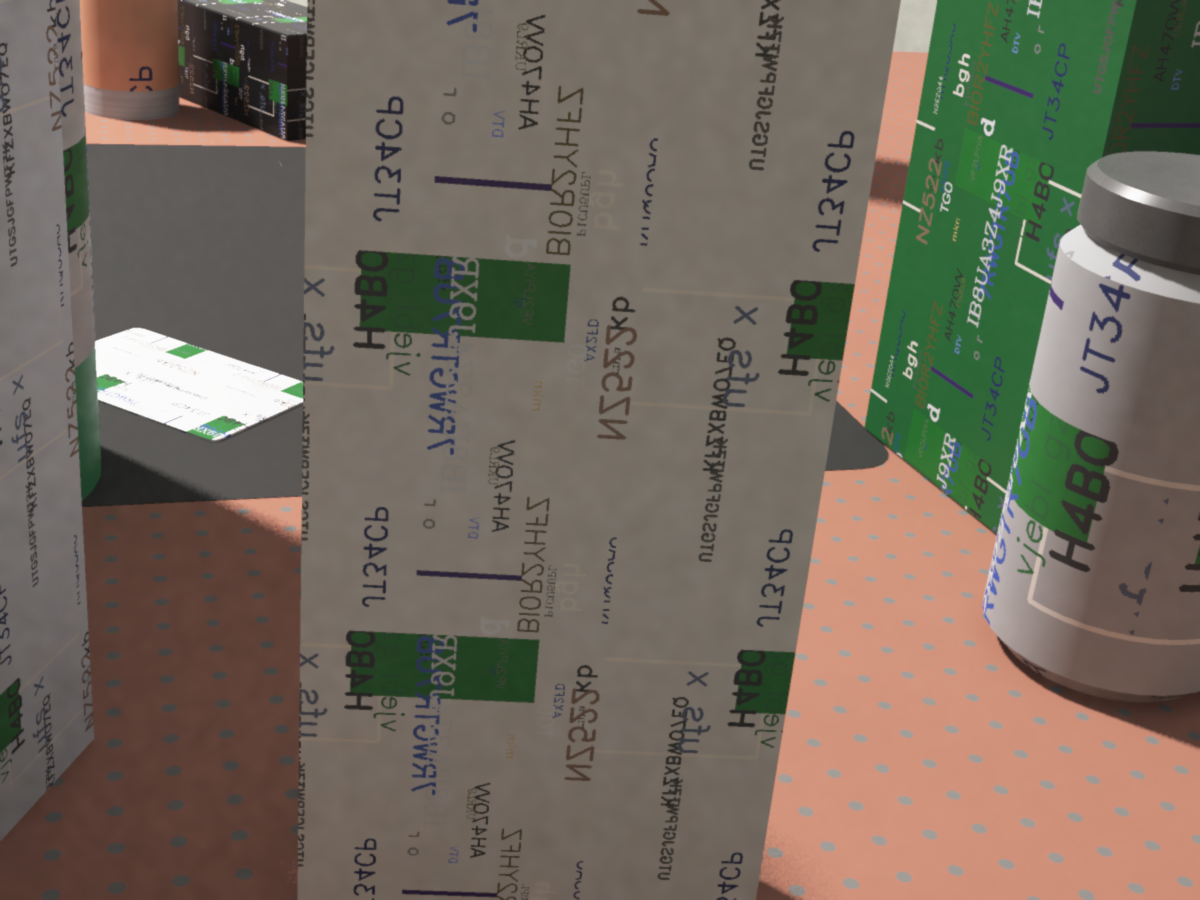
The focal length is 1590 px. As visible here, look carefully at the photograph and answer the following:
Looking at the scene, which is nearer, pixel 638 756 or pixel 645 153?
pixel 645 153

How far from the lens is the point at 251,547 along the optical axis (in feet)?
1.405

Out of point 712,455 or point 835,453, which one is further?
point 835,453

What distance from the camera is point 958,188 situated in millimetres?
478

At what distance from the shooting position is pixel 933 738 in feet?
1.225

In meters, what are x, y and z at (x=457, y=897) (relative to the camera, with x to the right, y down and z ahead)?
(-0.022, 0.069, 0.244)

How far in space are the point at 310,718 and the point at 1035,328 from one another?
0.931 feet

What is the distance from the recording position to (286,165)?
2.556 ft

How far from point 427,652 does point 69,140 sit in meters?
0.236

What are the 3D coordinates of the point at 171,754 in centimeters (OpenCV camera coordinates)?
(-9.2, 6.5, 34.2)

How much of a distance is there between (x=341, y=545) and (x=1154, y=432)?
21.7 centimetres

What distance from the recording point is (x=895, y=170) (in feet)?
2.888

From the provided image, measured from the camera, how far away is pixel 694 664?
229 mm

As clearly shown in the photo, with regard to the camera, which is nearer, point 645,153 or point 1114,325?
point 645,153

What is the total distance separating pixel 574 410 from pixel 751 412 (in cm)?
2.4

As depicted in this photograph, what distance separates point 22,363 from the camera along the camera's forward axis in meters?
0.289

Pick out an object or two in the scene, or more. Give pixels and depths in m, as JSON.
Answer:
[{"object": "card", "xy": [188, 385], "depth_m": 0.521}]

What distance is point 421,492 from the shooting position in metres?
0.215
